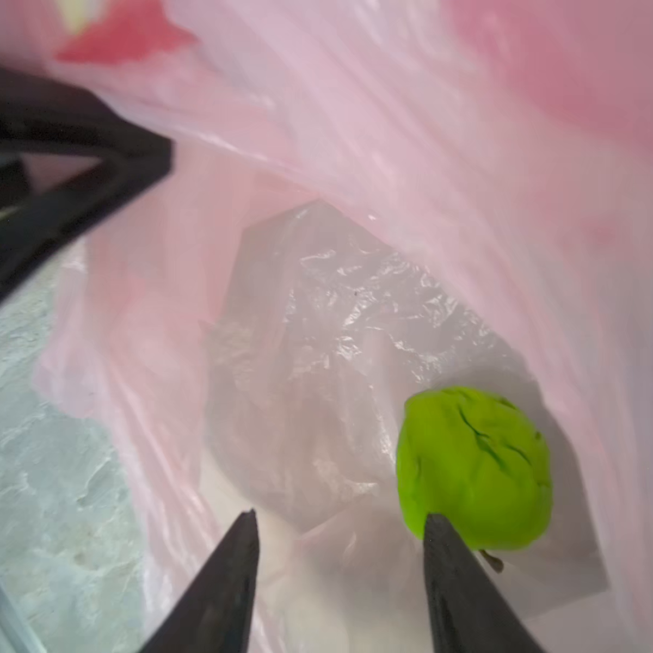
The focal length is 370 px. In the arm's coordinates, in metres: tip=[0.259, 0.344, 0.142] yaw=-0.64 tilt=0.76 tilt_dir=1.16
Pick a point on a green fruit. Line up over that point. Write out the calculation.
Green fruit: at (471, 447)
Going straight down, the gripper lands at: (397, 481)
Offset right in the picture: about 0.038 m
Offset up in the picture: about 0.019 m
Picture right, in the arm's axes = (cos(yaw), sin(yaw)) = (cos(-0.64), sin(-0.64)) = (0.802, -0.597)
Picture up, in the arm's axes = (-sin(yaw), cos(yaw)) = (0.597, 0.802)
Move = offset right * picture right + offset up * picture up = 0.038 * (0.802, -0.597) + 0.019 * (0.597, 0.802) = (0.042, -0.007) m
Goal = tip + move = (0.259, 0.344) + (0.042, -0.007) = (0.301, 0.337) m
Distance to move = sqrt(0.042^2 + (-0.007)^2) = 0.043 m
Already lined up (within 0.02 m)? 0.043 >= 0.02, so no
